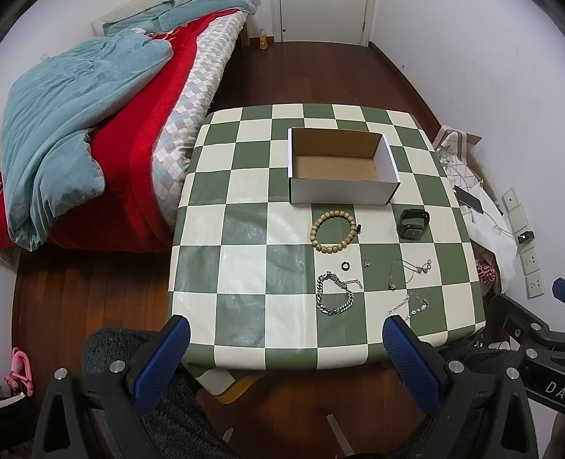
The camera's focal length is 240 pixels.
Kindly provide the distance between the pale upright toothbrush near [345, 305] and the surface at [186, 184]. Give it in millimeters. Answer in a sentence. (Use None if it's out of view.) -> None
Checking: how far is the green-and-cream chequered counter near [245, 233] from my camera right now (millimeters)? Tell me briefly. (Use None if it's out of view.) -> 387 mm.
